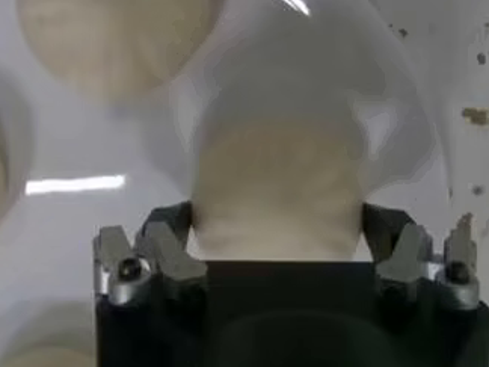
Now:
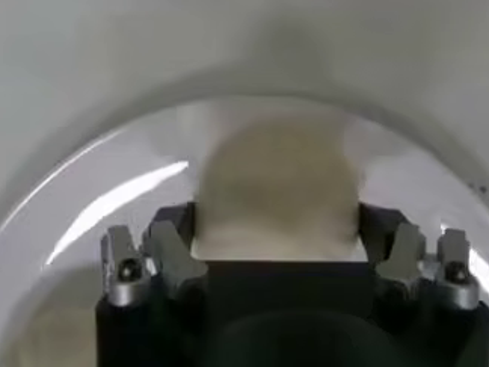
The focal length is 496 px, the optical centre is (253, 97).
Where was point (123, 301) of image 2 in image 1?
on the gripper
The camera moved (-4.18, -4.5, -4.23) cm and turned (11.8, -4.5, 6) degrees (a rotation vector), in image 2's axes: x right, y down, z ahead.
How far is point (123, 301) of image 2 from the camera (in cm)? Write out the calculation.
Match in image 1: it moves with the camera, so can't triangulate
Estimated depth ~ 14.1 cm
